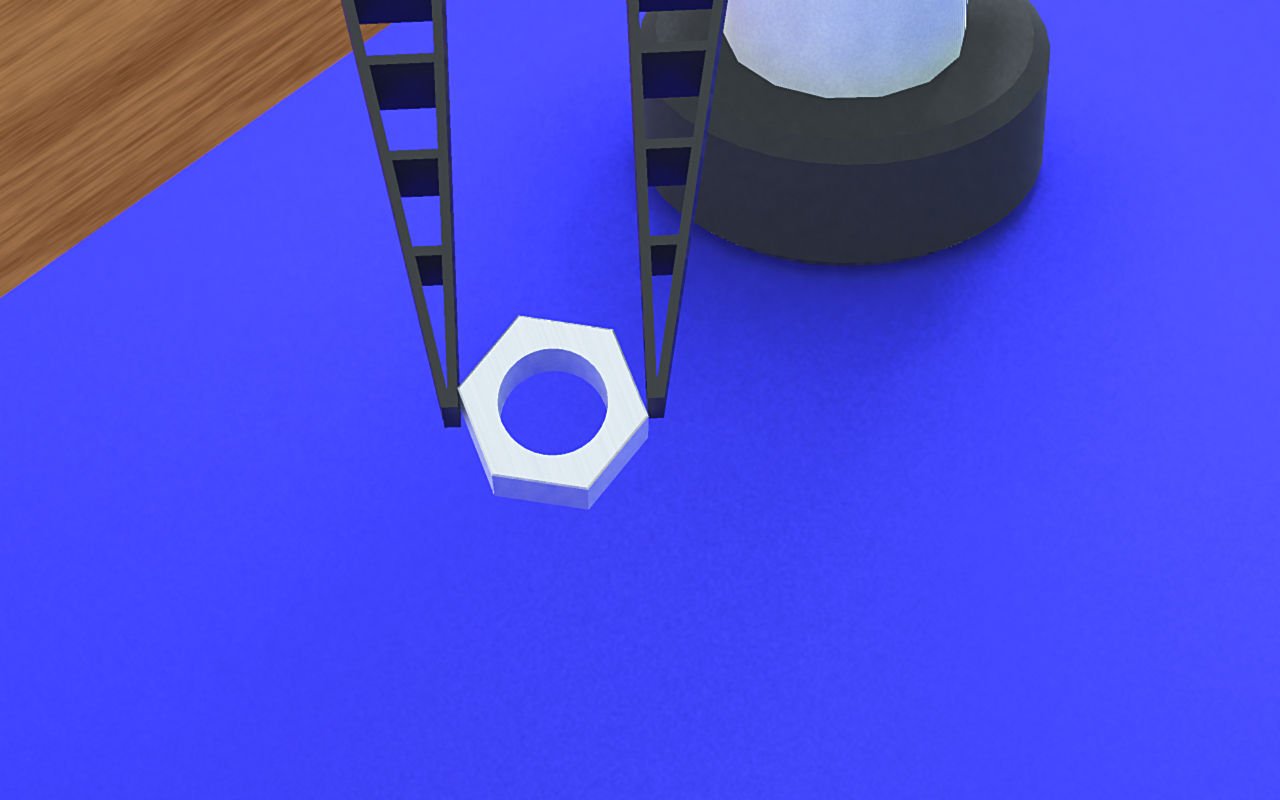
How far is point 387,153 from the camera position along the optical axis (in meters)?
0.672

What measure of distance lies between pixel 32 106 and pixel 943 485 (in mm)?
607

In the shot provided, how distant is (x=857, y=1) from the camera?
3.120 ft

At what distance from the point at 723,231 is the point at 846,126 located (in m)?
0.040

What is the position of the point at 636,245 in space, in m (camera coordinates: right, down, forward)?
(-0.001, -0.035, 0.983)

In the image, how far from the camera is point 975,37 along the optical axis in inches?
38.80

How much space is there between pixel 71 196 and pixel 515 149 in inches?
19.83

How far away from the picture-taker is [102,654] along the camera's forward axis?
87.6 centimetres

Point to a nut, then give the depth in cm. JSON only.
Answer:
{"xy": [548, 353], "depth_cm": 67.0}

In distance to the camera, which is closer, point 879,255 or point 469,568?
point 469,568

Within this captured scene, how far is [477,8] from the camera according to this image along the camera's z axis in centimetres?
105.7

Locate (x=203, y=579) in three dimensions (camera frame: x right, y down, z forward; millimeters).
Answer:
(-90, 37, 894)

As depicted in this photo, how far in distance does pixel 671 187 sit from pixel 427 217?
0.185 feet

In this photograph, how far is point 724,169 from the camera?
3.170 feet

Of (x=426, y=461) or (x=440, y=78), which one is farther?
(x=426, y=461)

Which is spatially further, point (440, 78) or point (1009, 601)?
point (1009, 601)

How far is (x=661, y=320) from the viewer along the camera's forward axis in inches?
37.84

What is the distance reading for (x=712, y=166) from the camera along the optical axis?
968mm
